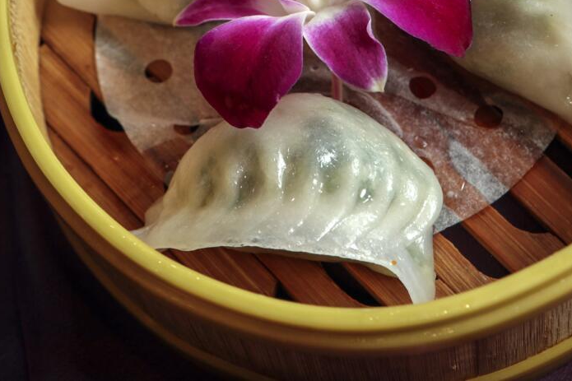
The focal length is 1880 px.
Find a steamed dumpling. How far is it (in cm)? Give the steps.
Pixel: (304, 192)
Edge pixels: (171, 183), (440, 203)
Apparent span = √((440 − 171)² + (203 − 183)²) = 270 px
Actual span ≈ 5.7 cm
Depth = focal length × actual span ÷ apparent span = 1880 × 5.7 ÷ 270 = 39.7 cm
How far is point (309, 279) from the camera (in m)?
0.40
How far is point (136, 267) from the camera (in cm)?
37.8
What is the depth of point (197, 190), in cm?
39.6
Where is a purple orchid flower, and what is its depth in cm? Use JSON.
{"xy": [316, 6], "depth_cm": 40.3}
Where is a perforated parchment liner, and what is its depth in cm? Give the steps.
Pixel: (419, 75)
Edge pixels: (99, 67), (518, 99)
Apparent span = √((518 − 99)² + (99 − 67)²) = 420 px
Actual span ≈ 9.4 cm
Depth = focal length × actual span ÷ apparent span = 1880 × 9.4 ÷ 420 = 42.1 cm
